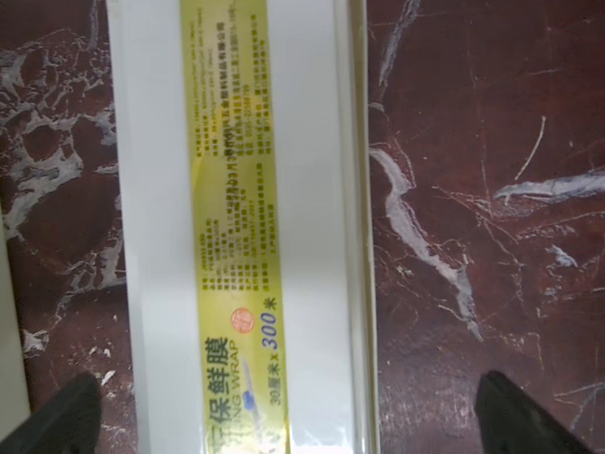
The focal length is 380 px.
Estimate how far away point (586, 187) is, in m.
0.201
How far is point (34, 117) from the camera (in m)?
0.245
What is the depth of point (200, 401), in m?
0.130
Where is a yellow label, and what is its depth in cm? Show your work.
Pixel: (225, 21)
Edges: (195, 249), (277, 244)
Apparent size = sqrt((277 - 195)**2 + (249 - 244)**2) = 82 px
Physical size ~ 2.8 cm
Distance from the camera = focal length * physical size / apparent size = 380 * 2.8 / 82 = 13.0 cm
